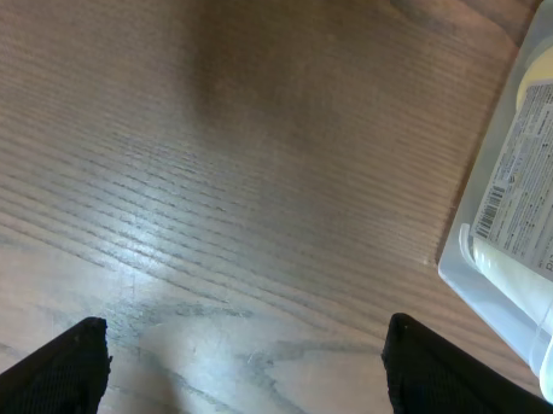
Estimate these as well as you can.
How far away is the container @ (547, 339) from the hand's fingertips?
136 mm
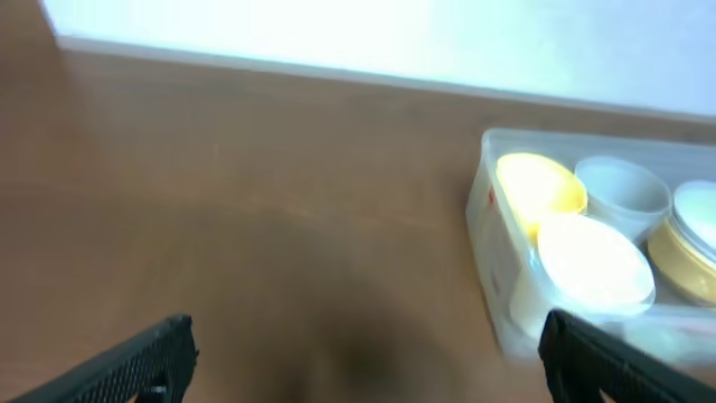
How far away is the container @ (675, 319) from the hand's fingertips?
229 mm
